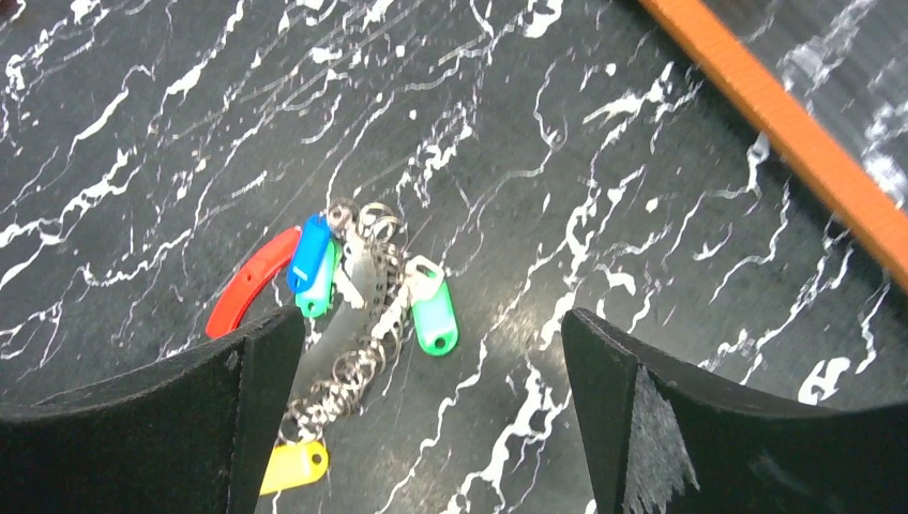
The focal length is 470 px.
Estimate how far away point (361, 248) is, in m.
0.280
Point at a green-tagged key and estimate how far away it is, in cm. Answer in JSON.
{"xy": [313, 300], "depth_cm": 27.3}
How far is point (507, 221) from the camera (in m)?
0.272
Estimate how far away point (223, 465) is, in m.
0.096
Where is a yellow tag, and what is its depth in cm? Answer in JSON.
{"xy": [298, 465], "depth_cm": 25.3}
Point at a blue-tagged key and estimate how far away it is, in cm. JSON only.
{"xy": [316, 230], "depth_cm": 27.0}
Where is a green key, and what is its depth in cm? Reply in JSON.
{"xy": [433, 311], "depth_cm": 25.6}
